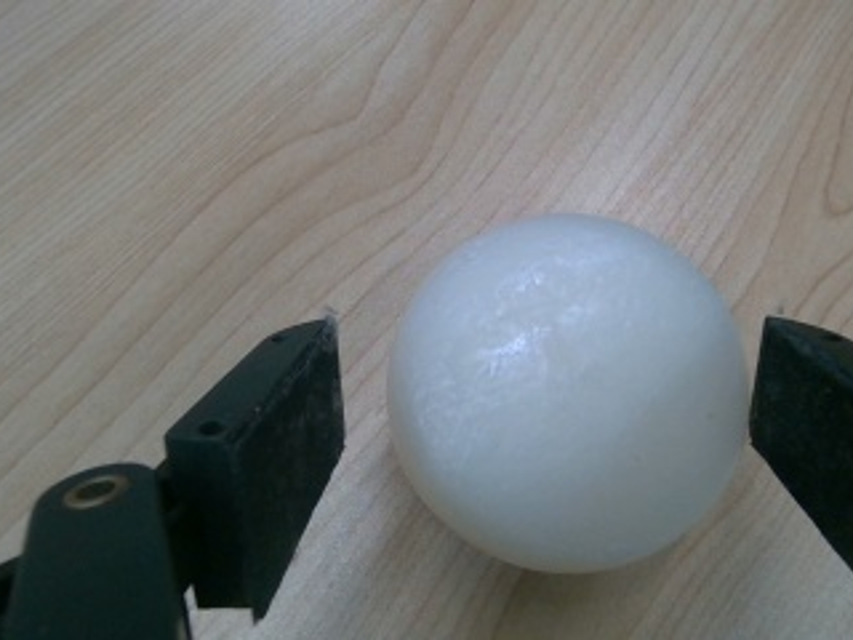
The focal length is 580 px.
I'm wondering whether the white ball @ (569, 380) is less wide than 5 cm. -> no
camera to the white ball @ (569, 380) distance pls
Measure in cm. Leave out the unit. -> 9.5
